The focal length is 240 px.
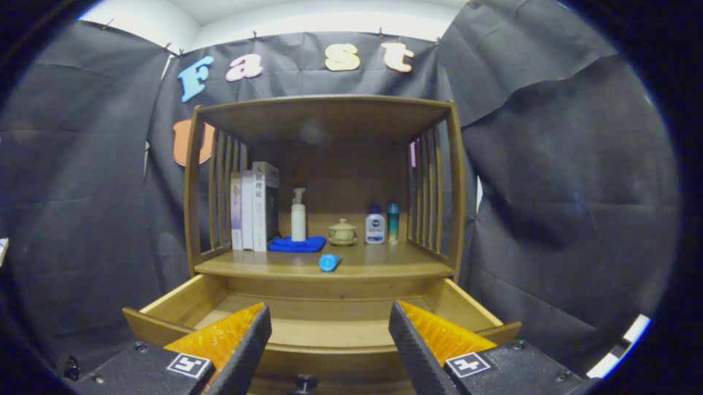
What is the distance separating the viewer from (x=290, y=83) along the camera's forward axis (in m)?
1.175

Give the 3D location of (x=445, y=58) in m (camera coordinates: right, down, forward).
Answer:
(0.587, -0.981, 1.107)

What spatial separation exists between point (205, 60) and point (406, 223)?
1647 mm

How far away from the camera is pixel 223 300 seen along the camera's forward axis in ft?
1.465

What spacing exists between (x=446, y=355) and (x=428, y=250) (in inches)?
19.85

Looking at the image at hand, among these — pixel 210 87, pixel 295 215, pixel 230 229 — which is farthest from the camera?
pixel 210 87

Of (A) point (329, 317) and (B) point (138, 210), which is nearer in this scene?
(A) point (329, 317)

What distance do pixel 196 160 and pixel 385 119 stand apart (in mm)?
449

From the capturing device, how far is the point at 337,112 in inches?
19.85

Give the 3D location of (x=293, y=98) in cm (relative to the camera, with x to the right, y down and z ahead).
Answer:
(-11.3, -23.2, 42.9)

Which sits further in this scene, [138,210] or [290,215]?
[138,210]

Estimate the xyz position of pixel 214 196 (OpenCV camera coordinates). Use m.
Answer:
(-0.329, -0.008, 0.504)

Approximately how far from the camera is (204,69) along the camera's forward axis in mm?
1059

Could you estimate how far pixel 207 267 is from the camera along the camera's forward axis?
0.393m

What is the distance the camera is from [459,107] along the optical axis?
1082mm

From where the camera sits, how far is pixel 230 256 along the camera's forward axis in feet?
1.635

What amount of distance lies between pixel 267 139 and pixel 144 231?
3.165ft

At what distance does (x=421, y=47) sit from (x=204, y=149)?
4.966 feet

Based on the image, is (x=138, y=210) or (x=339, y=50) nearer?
(x=138, y=210)

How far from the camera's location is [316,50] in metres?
1.213

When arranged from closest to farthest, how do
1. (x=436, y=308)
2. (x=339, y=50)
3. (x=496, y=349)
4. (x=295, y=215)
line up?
(x=496, y=349), (x=436, y=308), (x=295, y=215), (x=339, y=50)

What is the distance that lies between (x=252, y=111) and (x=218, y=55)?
1.279 metres

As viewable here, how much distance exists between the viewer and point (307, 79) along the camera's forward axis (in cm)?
119.0
